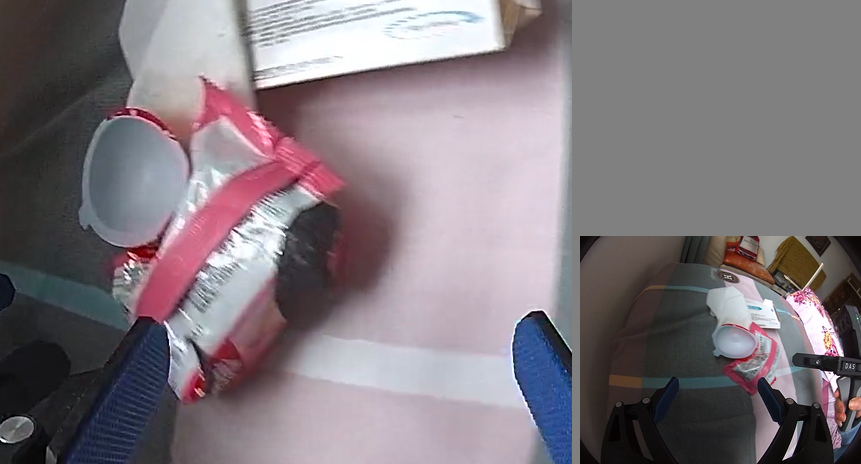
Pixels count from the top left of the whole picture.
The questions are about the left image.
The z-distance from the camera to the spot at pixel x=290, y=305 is 16.1 cm.
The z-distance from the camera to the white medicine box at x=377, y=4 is 15.9 cm.
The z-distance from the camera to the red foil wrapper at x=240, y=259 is 15.2 cm.
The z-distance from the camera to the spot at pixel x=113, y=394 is 9.3 cm.
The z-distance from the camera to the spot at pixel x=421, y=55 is 15.4 cm.
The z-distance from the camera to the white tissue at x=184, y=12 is 20.0 cm.
